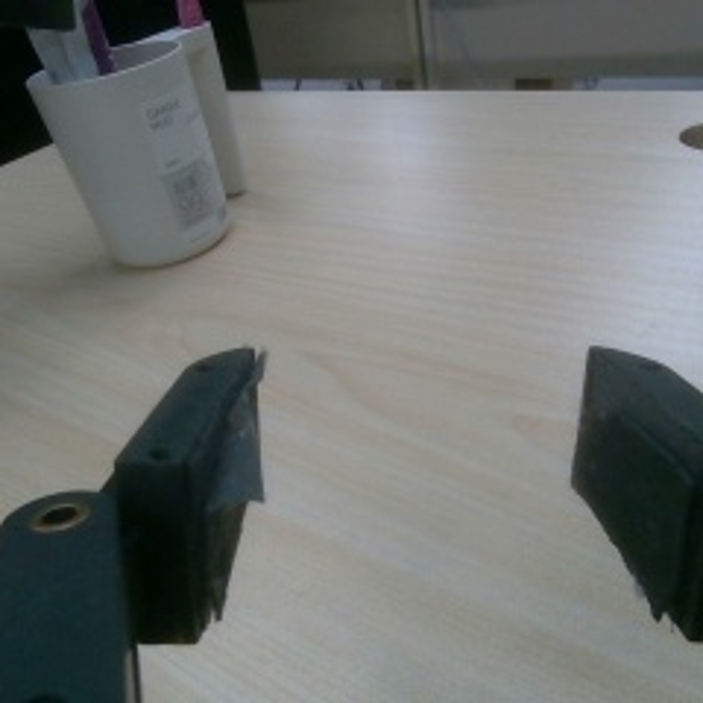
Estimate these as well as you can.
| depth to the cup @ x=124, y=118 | 29 cm. |
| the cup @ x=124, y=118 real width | 7 cm. |
